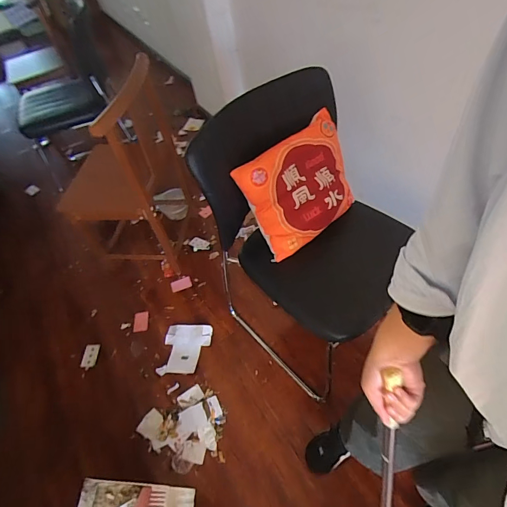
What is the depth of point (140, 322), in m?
1.427
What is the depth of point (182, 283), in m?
1.518
